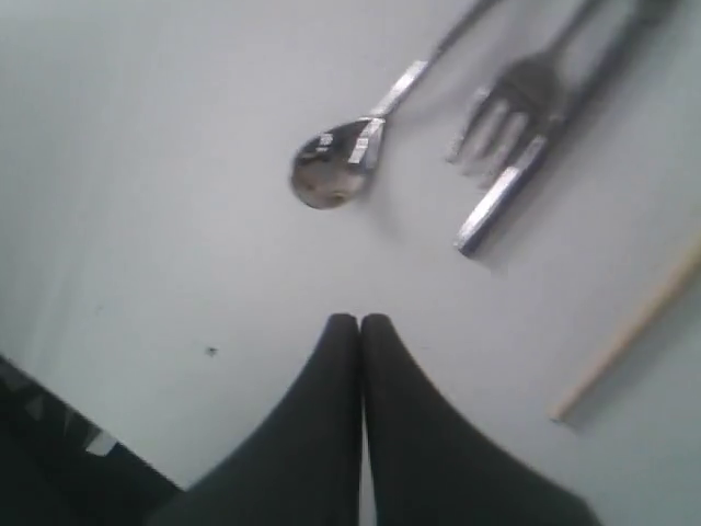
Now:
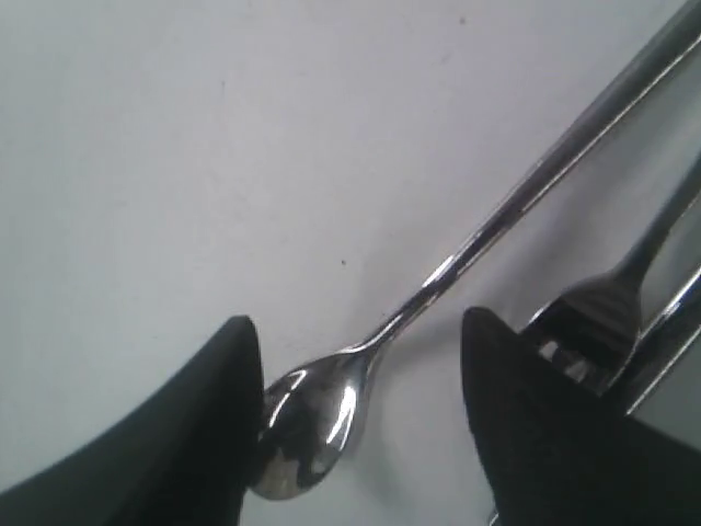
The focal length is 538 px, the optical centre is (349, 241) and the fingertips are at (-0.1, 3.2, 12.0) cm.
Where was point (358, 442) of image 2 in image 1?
[371, 185]
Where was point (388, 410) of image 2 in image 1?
[394, 170]
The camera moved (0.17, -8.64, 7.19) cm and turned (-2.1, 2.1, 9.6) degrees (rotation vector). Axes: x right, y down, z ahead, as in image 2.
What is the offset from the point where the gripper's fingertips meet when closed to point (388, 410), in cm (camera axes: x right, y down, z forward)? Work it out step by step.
In image 1: (394, 170)
Lens distortion: small
Corrected for the turn = (394, 170) rotated by (2.1, -2.1, -9.6) degrees = (360, 145)
Parallax in y = 145 - 410 = -265 px
Pixels from centre = 145 - 241 = -96 px
Depth = (focal length * move down - pixels from centre * move ahead) / parallax = (538 * (-8.64) - (-96) * 7.19) / (-265) = (-4648.32 - (-690.24)) / (-265) = -3958.08 / (-265) = 14.9 cm
Right of the camera = (x - centre x) * depth / focal length = (388 - 349) * 14.9 / 538 = 1.1 cm
Down from the camera = (y - centre y) * depth / focal length = (410 - 241) * 14.9 / 538 = 4.7 cm
Offset = (right, down, depth) - fingertips = (1.1, 4.7, 14.9) - (-0.1, 3.2, 12.0) = (1.2, 1.5, 2.9) cm
Between the fingers? no
